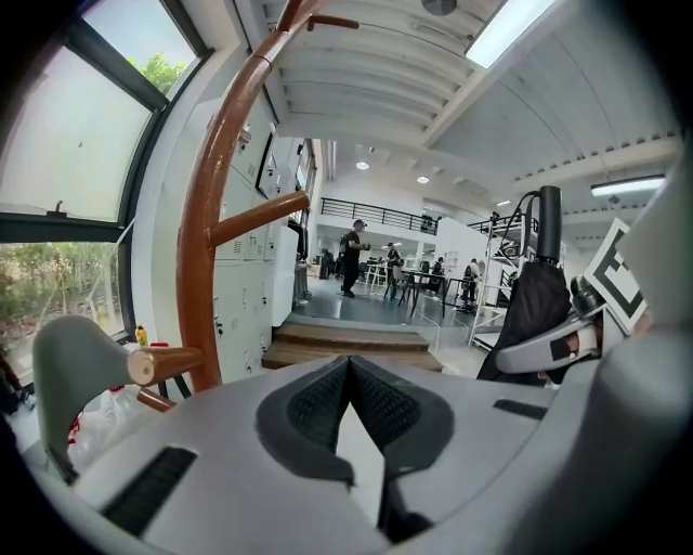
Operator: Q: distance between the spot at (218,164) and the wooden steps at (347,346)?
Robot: The segment joining the spot at (218,164) and the wooden steps at (347,346) has a length of 1.78 m.
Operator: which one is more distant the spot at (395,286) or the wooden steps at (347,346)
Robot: Of the pair the spot at (395,286) and the wooden steps at (347,346), the one farther out is the spot at (395,286).
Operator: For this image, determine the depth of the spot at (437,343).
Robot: From the lens, the spot at (437,343) is about 2.13 m away.
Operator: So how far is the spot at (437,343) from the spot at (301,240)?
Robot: The distance from the spot at (437,343) to the spot at (301,240) is 3.04 m.
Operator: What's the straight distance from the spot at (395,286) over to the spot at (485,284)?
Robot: The segment joining the spot at (395,286) and the spot at (485,284) has a length of 1.83 m.
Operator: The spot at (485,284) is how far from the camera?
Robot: In camera coordinates, the spot at (485,284) has a depth of 2.16 m.
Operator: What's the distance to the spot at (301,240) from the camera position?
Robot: Looking through the camera, the spot at (301,240) is about 3.22 m away.
